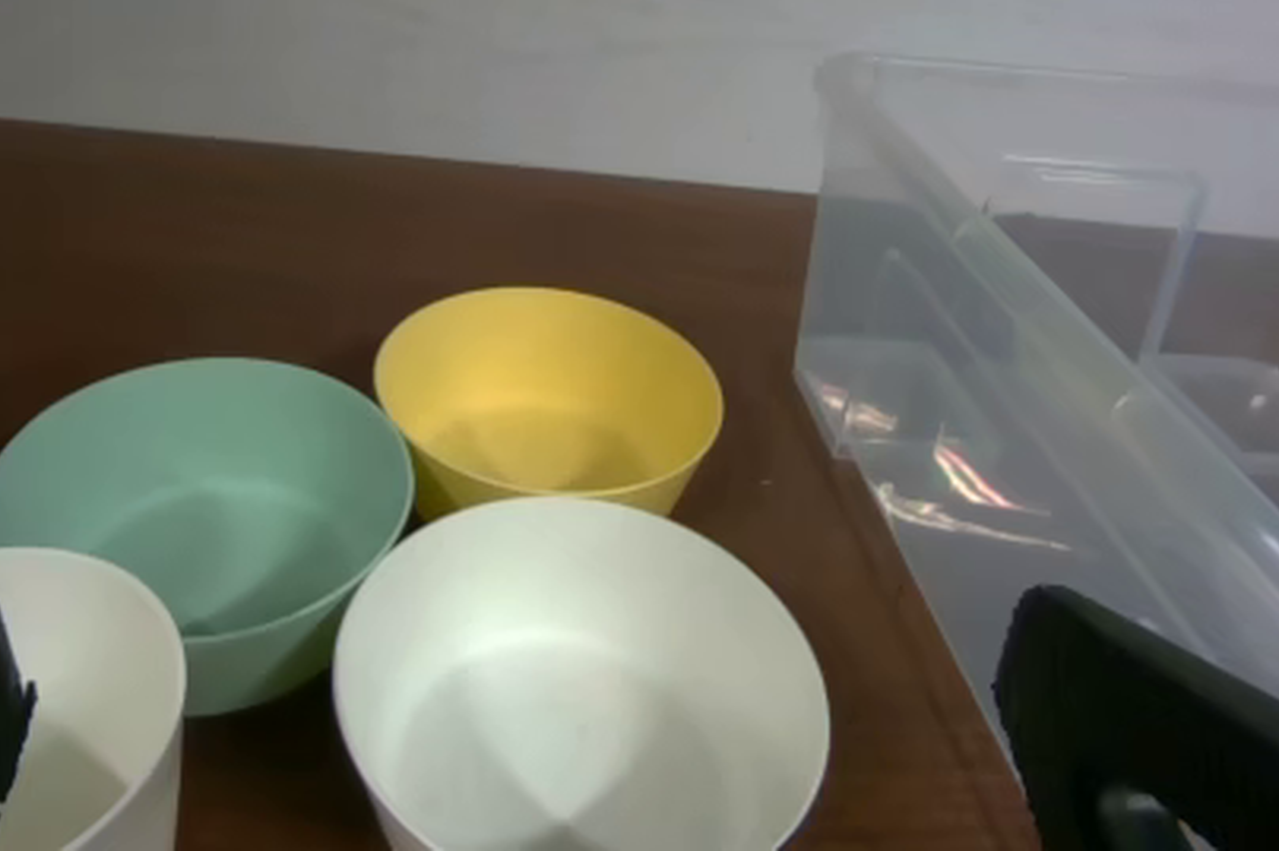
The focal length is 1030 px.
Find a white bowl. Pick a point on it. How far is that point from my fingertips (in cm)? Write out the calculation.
Where the fingertips would meet: at (512, 647), depth: about 9.5 cm
White bowl: at (587, 697), depth: about 28.9 cm
Ahead = object depth - fingertip depth = 28.9 - 9.5 = 19.4 cm
Right of the fingertips: about 1.9 cm
Down from the fingertips: about 8.3 cm
Total distance = sqrt(ahead^2 + right^2 + down^2) = sqrt(19.4^2 + 1.9^2 + 8.3^2) = 21.2 cm
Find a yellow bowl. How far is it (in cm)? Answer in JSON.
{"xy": [552, 397], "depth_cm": 40.9}
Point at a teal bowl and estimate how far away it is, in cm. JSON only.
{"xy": [213, 472], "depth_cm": 34.8}
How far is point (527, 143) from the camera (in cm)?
62.0
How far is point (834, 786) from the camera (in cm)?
28.1
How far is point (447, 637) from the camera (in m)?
0.282
